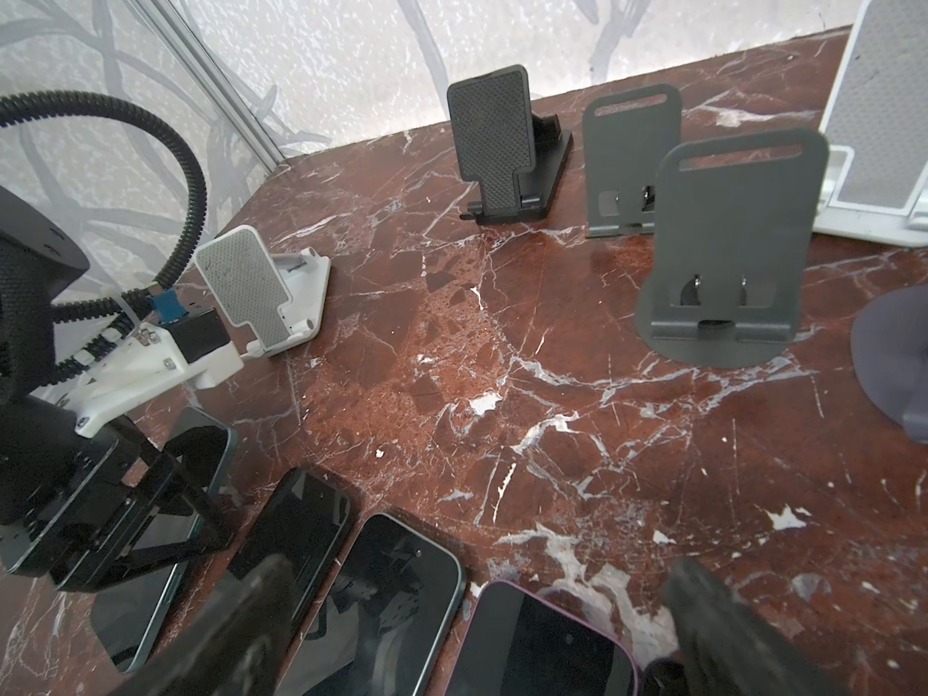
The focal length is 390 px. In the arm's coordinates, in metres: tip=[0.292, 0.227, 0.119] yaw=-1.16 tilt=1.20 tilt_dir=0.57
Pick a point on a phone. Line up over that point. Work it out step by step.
Phone: at (370, 644)
Spot straight below the gripper: (561, 627)
Error right in the image ≈ -0.094 m
Error up in the image ≈ 0.000 m
Image right, in the arm's axes = (cos(yaw), sin(yaw)) = (cos(-1.16), sin(-1.16)) = (0.399, -0.917)
Image up, in the arm's axes = (-sin(yaw), cos(yaw)) = (0.917, 0.399)
Move = error right × image right + error up × image up = -0.094 × (0.399, -0.917) + 0.000 × (0.917, 0.399) = (-0.038, 0.086) m
New position = tip + move = (0.292, 0.227) + (-0.038, 0.086) = (0.254, 0.313) m
Distance to move = √((-0.038)² + 0.086²) = 0.094 m
Lined up already (within 0.02 m)? 0.094 ≥ 0.02, so no
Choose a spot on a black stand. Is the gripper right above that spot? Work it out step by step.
Black stand: at (510, 143)
Spot straight below the gripper: (561, 627)
Error right in the image ≈ 0.018 m, ignoring height (the point only appears left of the landing spot because of the viewpoint)
Error up in the image ≈ 0.290 m
Image right, in the arm's axes = (cos(yaw), sin(yaw)) = (cos(-1.16), sin(-1.16)) = (0.399, -0.917)
Image up, in the arm's axes = (-sin(yaw), cos(yaw)) = (0.917, 0.399)
Move = error right × image right + error up × image up = 0.018 × (0.399, -0.917) + 0.290 × (0.917, 0.399) = (0.273, 0.099) m
New position = tip + move = (0.292, 0.227) + (0.273, 0.099) = (0.565, 0.326) m
Distance to move = √(0.273² + 0.099²) = 0.290 m
Lined up (within 0.02 m)? 0.290 ≥ 0.02, so no
